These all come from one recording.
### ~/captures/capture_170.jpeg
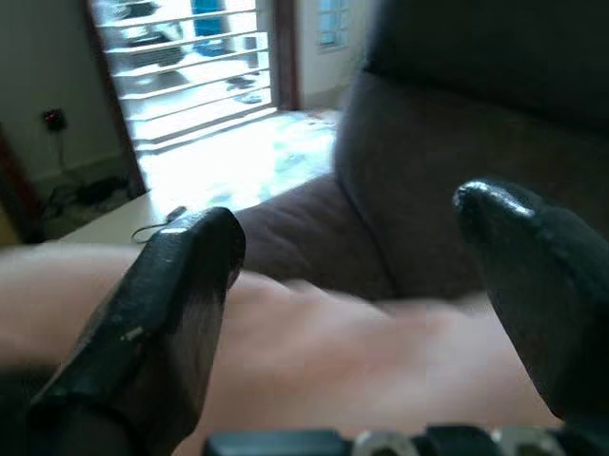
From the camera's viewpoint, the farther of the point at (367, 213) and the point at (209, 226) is the point at (367, 213).
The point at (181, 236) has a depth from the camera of 73 millimetres.
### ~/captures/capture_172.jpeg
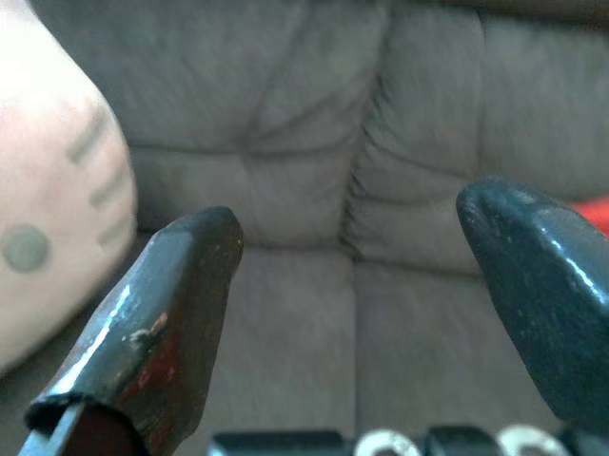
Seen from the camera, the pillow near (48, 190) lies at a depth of 307 millimetres.
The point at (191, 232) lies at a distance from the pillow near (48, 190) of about 297 millimetres.
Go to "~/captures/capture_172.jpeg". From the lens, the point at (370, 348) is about 435 millimetres away.
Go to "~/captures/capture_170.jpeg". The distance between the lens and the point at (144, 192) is 1085 millimetres.
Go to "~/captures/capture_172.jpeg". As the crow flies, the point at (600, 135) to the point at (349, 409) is 421 millimetres.
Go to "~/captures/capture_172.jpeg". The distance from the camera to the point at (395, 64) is 451 millimetres.
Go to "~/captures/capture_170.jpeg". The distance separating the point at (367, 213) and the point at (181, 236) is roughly 511 millimetres.
